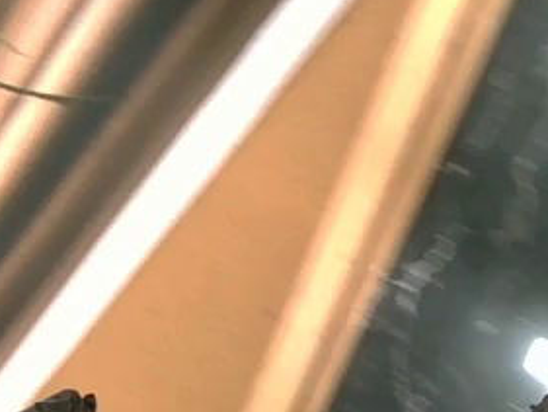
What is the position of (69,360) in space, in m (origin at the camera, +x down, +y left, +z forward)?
(0.062, 0.081, 0.340)

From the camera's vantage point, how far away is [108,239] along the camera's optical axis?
327mm

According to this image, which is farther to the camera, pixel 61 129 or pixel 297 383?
pixel 61 129

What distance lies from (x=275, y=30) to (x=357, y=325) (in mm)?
100

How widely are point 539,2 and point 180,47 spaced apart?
0.124 meters

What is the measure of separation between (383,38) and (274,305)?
0.096 meters

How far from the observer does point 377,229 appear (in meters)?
0.266

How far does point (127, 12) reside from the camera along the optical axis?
12.47 inches

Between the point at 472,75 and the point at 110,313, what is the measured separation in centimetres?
16.3

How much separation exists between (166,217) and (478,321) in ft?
0.392

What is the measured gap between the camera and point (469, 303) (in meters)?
0.263

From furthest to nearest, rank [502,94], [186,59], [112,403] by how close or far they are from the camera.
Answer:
[112,403] > [186,59] > [502,94]

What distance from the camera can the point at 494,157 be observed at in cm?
25.7

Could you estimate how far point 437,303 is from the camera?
10.55 inches

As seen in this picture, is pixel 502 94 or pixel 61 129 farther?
pixel 61 129

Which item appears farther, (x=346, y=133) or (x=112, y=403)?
(x=112, y=403)

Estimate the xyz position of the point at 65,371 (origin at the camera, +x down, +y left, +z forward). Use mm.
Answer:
(67, 83, 342)

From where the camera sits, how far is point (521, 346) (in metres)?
0.255

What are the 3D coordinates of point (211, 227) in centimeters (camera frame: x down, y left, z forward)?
(0.8, 2.1, 30.4)

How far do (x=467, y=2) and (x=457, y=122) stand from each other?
35mm

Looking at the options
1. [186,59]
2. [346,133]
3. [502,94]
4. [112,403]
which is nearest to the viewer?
[502,94]

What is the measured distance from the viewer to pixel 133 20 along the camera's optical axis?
31.5 cm

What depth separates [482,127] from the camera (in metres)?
0.258
